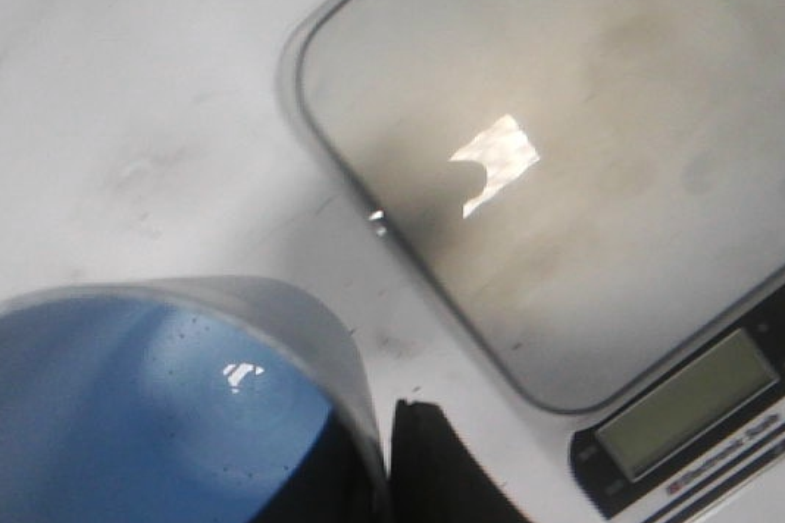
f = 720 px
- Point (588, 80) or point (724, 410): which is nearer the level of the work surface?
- Point (724, 410).
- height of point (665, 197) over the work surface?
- 0.039 metres.
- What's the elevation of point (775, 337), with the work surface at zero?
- 0.018 metres.
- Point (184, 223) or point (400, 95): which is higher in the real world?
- Point (400, 95).
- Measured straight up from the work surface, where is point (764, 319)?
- 0.019 metres.
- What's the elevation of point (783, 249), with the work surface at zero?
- 0.035 metres.
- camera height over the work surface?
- 0.246 metres.
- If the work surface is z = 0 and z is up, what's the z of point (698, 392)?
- 0.019 metres.
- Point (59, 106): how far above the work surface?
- 0.000 metres.
